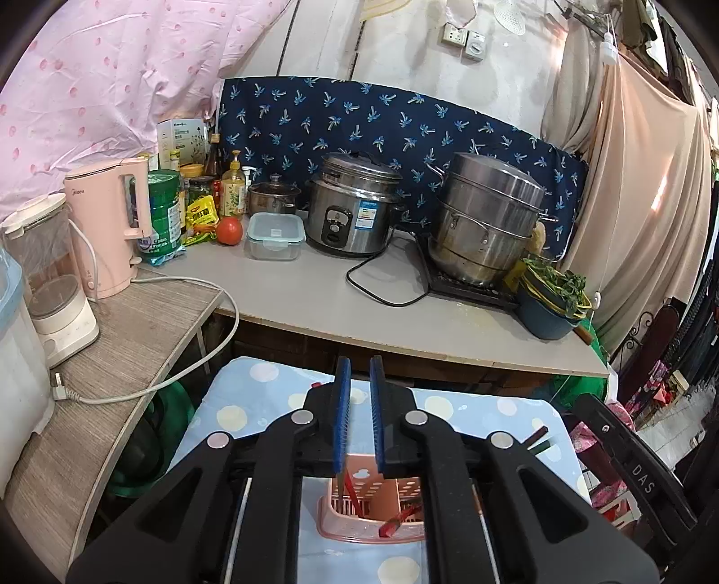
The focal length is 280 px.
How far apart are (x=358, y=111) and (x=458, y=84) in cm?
42.3

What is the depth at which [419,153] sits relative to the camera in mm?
845

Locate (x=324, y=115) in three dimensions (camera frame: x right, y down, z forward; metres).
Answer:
(-0.123, -0.597, 0.794)

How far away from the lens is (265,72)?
77.3 cm

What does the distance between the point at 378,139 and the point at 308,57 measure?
1.506 ft

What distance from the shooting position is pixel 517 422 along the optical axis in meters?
0.417

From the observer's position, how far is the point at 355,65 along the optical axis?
0.769 m

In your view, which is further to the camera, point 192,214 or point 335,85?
point 335,85

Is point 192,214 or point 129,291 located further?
point 192,214

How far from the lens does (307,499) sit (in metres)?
0.266

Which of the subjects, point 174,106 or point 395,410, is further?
point 174,106

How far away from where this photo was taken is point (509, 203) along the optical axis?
55.1 cm

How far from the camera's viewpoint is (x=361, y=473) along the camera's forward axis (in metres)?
0.222

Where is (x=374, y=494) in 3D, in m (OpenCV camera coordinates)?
(0.016, 0.231, 0.252)

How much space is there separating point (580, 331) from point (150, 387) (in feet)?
3.573

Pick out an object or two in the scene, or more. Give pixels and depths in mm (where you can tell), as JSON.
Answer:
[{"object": "dark blue patterned cloth", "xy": [359, 121], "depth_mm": 799}, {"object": "white wall", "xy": [405, 49]}, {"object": "pink curtain", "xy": [102, 81]}]

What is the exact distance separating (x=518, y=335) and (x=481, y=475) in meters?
0.678

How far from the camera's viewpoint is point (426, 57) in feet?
2.412
